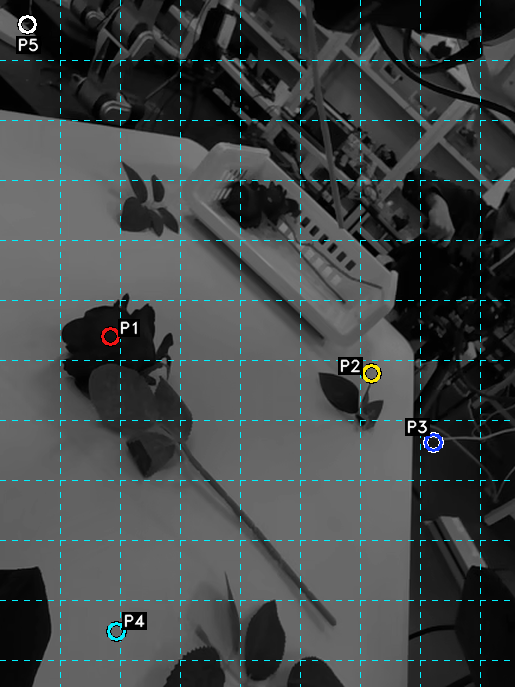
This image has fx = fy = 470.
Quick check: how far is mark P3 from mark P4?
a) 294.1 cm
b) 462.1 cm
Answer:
a) 294.1 cm
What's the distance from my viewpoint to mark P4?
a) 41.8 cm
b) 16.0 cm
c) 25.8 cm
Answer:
c) 25.8 cm
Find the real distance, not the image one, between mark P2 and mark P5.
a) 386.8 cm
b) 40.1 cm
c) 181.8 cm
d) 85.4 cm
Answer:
a) 386.8 cm
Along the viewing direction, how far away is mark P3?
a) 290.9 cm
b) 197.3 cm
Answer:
a) 290.9 cm
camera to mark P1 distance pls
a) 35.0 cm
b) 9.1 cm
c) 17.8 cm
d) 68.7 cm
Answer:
a) 35.0 cm
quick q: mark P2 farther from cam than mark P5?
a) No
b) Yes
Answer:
a) No
